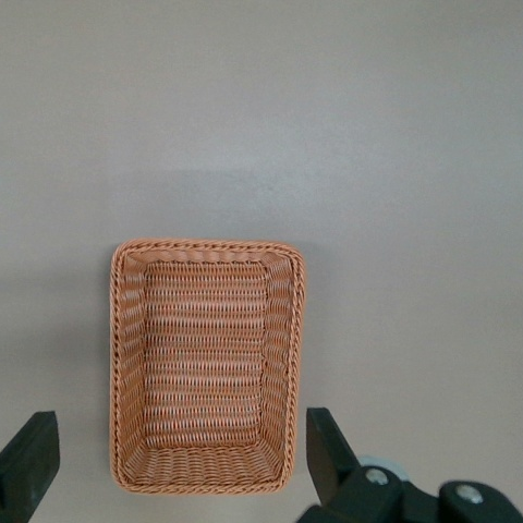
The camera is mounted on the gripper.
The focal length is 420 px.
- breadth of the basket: 24.0 cm.
